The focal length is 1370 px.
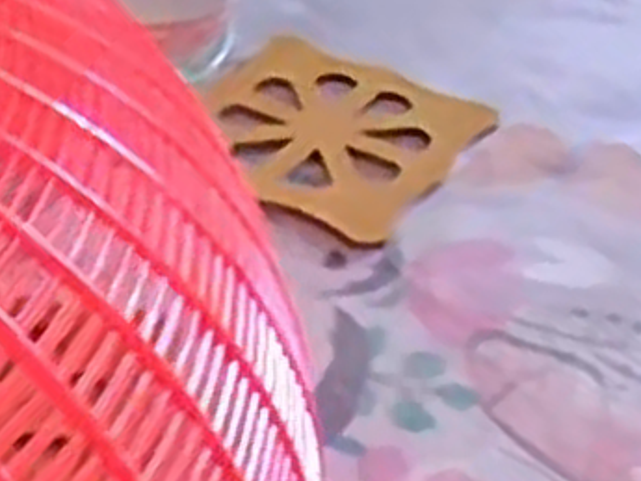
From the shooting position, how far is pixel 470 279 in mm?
617

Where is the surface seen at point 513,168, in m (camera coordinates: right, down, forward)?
(0.098, -0.037, 0.695)

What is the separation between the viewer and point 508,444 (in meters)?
0.541

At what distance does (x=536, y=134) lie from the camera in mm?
721

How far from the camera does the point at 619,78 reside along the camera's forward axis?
775 mm

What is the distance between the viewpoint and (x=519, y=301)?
0.607 m

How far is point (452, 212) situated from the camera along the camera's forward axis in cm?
65.5

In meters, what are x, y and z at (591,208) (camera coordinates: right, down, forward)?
(0.132, -0.016, 0.665)

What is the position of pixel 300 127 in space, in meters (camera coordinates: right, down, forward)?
(-0.010, -0.058, 0.693)

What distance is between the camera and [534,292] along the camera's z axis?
2.009 ft

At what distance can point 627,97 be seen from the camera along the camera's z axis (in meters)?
0.760

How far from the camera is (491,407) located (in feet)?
1.832
